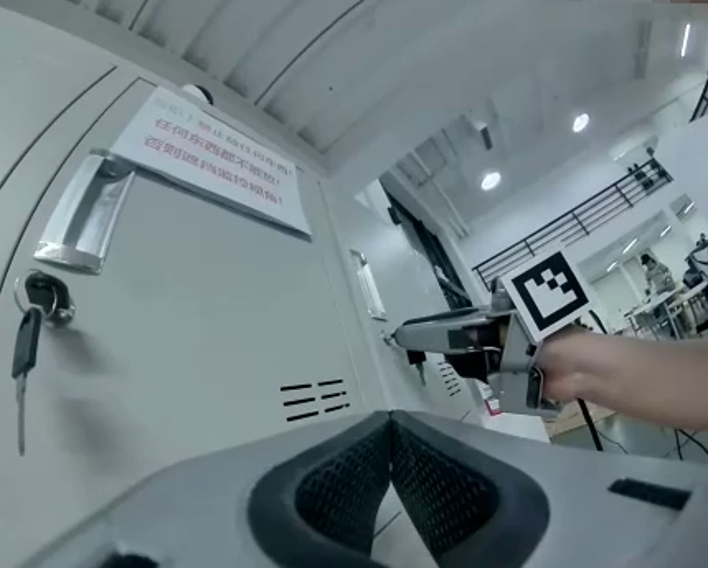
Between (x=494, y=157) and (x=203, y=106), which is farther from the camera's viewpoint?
(x=494, y=157)

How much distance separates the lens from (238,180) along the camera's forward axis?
0.249 m

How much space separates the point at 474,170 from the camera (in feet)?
15.533

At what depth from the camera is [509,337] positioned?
7.23 inches

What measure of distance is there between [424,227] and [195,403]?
18.924 ft

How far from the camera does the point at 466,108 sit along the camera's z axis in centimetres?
108.8

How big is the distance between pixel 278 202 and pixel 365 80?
1313 mm

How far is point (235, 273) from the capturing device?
194 mm

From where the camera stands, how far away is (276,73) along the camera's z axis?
3.313 feet

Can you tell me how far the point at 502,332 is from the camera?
0.200m

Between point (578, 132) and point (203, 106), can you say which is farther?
point (578, 132)

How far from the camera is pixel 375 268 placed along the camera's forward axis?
394 mm

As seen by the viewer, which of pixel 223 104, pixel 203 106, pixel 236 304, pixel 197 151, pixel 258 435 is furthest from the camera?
pixel 223 104

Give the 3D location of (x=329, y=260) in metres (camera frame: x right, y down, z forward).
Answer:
(-0.031, -0.029, 0.307)

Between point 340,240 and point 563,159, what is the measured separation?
24.778 feet

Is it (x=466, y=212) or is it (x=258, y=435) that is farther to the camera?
(x=466, y=212)

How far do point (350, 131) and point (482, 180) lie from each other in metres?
4.937

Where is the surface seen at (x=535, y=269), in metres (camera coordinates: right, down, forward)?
(0.152, -0.013, 0.177)

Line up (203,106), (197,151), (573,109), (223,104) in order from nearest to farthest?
1. (197,151)
2. (203,106)
3. (223,104)
4. (573,109)

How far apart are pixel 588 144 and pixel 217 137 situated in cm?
816.2

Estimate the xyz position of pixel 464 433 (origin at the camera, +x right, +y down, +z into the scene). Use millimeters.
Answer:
(40, 56, 78)

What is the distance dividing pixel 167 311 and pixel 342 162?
140.1 centimetres

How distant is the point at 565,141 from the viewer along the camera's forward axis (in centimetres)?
424.5
